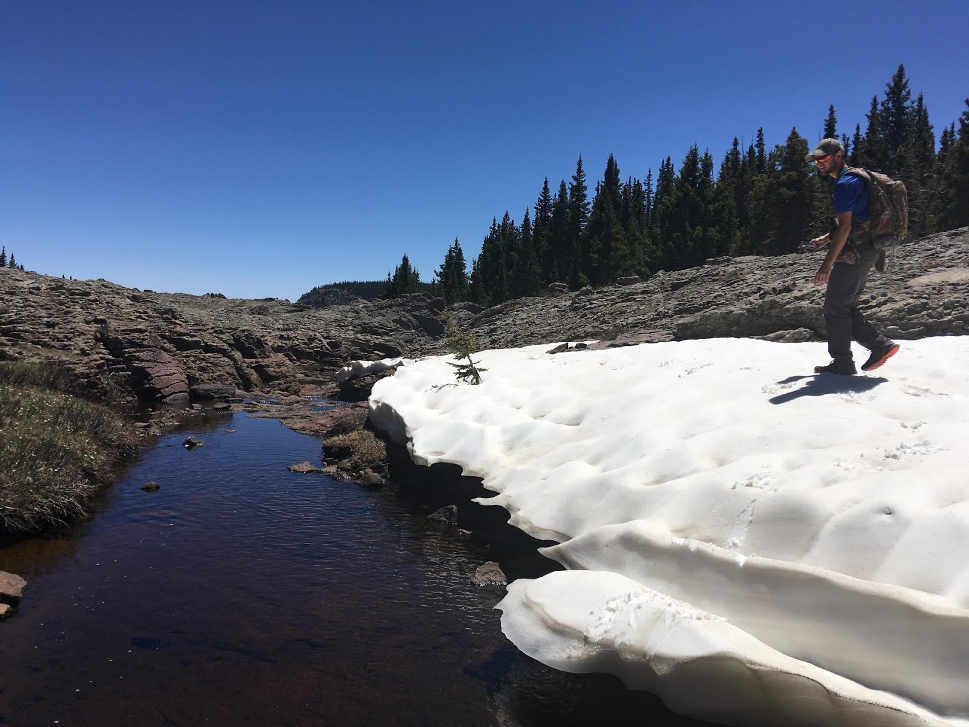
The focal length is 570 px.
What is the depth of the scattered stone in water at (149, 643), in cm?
554.9
